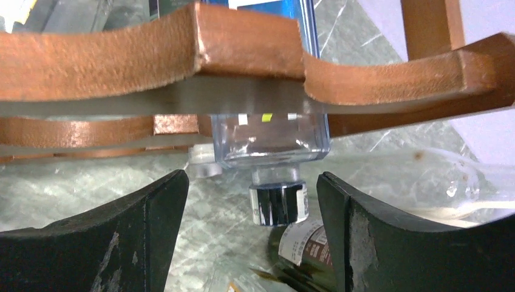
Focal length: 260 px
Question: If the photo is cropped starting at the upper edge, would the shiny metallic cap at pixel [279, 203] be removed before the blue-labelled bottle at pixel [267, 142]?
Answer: no

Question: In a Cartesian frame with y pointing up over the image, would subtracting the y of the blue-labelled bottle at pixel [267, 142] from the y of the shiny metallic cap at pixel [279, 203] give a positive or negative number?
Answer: negative

